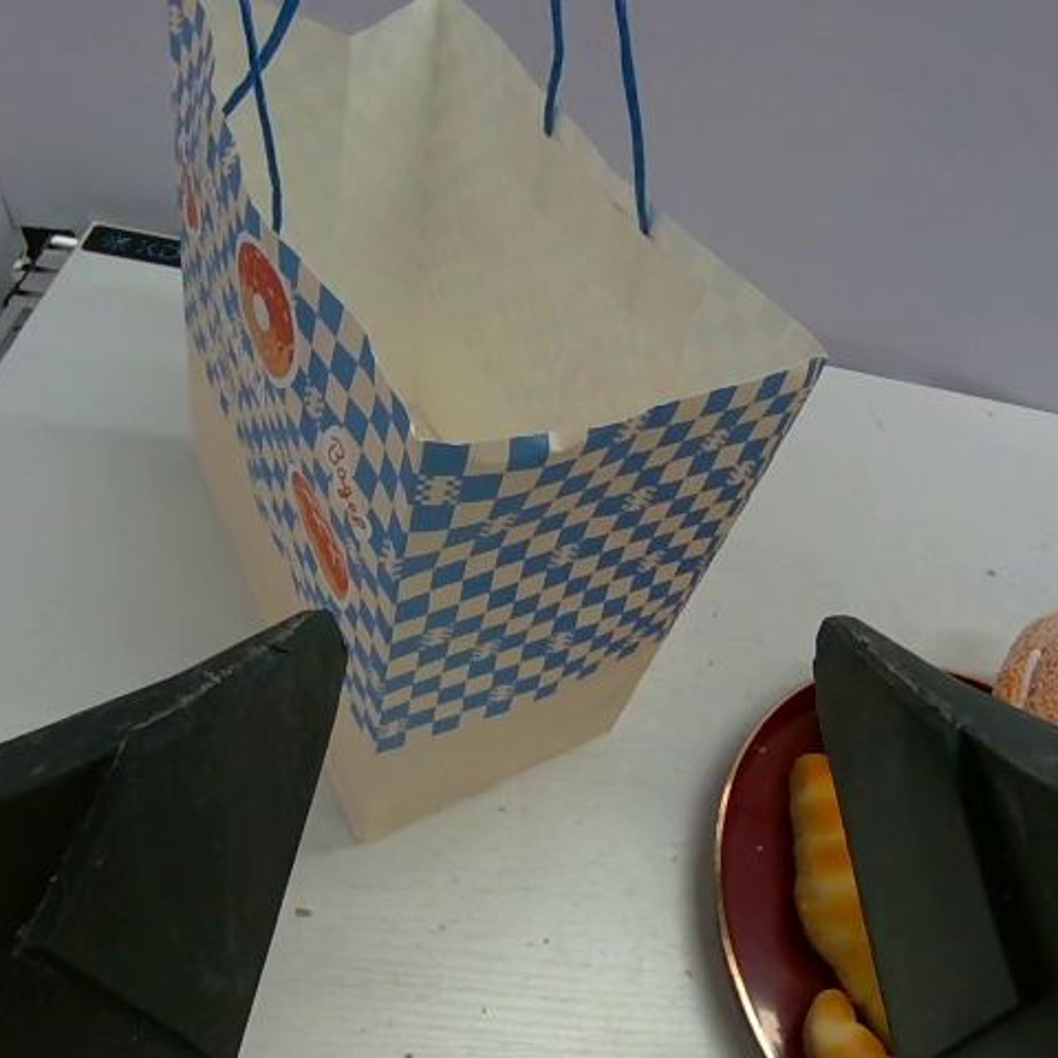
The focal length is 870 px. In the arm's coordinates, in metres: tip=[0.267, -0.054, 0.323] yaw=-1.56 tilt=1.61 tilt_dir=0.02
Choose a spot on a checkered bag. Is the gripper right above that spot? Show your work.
Checkered bag: pixel (492, 406)
Going straight down, the gripper lands at: (400, 1032)
Gap right in the image: about -0.005 m (measured in the arm's xy plane; from this camera angle, the point appears right of the landing spot)
Gap up in the image: about 0.295 m
Image right, in the arm's axes = (cos(yaw), sin(yaw)) = (cos(-1.56), sin(-1.56)) = (0.011, -1.000)
Image up, in the arm's axes = (-sin(yaw), cos(yaw)) = (1.000, 0.011)
Move = gap right * image right + gap up * image up = -0.005 * (0.011, -1.000) + 0.295 * (1.000, 0.011) = (0.295, 0.008) m
Goal = tip + move = (0.267, -0.054) + (0.295, 0.008) = (0.562, -0.046) m
Distance to move = sqrt(0.295^2 + 0.008^2) = 0.295 m
Lined up (within 0.02 m)? 0.295 >= 0.02, so no
